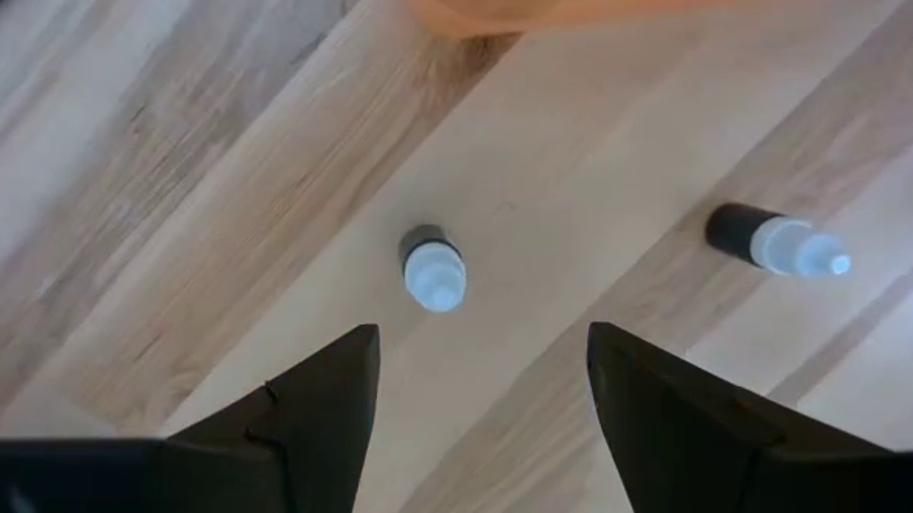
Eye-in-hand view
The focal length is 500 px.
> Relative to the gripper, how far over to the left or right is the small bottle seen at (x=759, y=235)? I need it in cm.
Right: 9.4 cm
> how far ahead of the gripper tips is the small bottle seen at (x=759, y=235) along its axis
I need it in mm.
~61 mm
